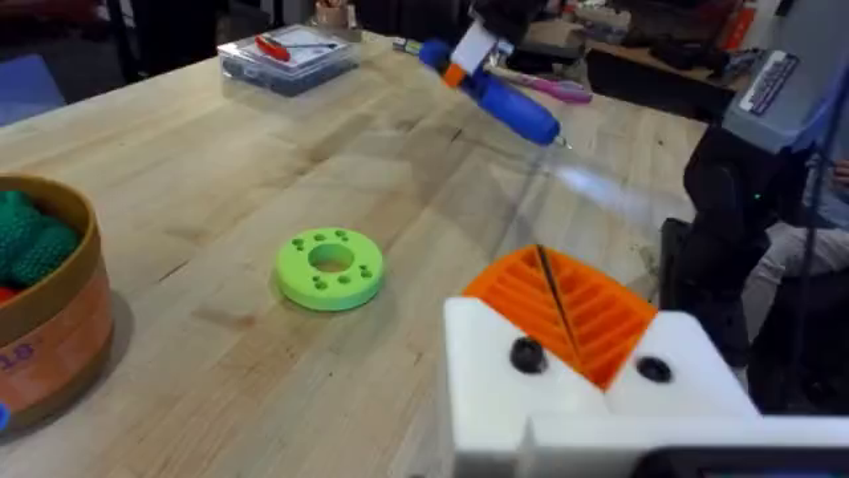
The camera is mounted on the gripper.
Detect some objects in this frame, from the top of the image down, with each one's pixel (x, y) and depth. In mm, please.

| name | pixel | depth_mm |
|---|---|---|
| clear plastic organizer box | [308, 68] | 704 |
| green textured ball | [33, 244] | 276 |
| green plastic ring | [329, 268] | 414 |
| brown pot | [56, 335] | 255 |

